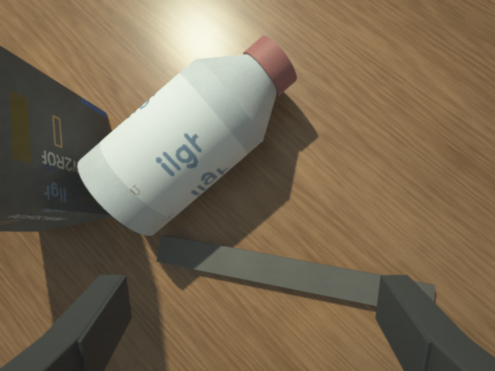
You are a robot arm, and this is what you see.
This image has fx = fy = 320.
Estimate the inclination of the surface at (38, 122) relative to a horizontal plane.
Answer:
90°.
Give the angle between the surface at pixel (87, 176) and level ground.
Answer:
12°.
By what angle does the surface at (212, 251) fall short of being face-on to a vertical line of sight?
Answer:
0°.
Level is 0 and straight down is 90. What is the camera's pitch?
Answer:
77°.
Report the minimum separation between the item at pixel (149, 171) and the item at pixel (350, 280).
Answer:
0.6 cm.
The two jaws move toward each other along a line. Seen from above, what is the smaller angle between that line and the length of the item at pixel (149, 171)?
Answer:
40°.
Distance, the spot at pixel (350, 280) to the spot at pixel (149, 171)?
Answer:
11.9 cm.
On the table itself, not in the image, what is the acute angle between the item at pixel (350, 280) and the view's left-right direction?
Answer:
10°.
